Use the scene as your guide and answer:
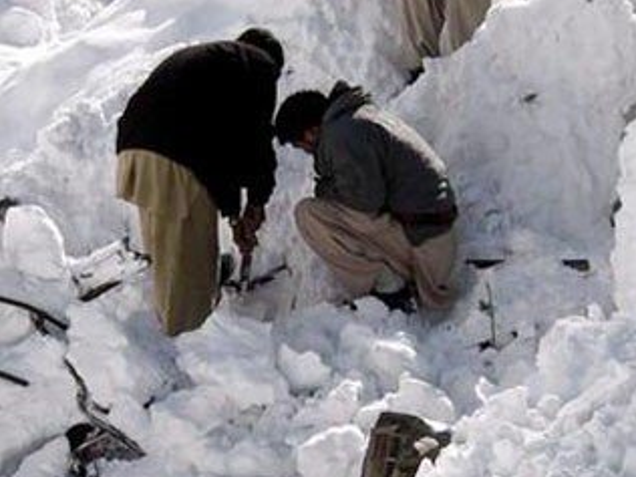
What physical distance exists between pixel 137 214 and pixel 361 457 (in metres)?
1.71

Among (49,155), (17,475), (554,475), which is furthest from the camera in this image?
(49,155)

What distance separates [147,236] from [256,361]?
2.21 feet

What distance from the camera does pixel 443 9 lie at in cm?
605

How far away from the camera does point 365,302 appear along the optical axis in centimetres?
512

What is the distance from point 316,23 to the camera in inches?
242

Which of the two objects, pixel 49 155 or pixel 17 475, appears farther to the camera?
pixel 49 155

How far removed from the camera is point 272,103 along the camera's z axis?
5.17 m

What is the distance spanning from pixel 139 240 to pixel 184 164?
70 centimetres

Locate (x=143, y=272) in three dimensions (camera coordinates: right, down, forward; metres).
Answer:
(-0.65, 0.13, 5.14)

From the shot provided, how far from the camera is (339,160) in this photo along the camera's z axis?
5.05 m

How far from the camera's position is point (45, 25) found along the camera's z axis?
10.9m

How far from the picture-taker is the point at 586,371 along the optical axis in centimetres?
347

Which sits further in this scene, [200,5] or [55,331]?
[200,5]

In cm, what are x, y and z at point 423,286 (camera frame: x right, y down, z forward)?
(40, 18, 524)

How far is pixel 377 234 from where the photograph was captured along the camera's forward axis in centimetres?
515

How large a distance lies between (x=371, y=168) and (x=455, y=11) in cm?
129

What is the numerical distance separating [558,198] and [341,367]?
1262 mm

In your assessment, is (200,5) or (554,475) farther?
(200,5)

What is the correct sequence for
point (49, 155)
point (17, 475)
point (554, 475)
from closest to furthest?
point (554, 475) < point (17, 475) < point (49, 155)

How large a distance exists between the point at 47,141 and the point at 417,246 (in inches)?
69.2

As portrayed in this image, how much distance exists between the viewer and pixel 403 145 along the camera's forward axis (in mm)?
5073

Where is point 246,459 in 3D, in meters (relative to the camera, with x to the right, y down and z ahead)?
(-0.23, 0.71, 4.47)
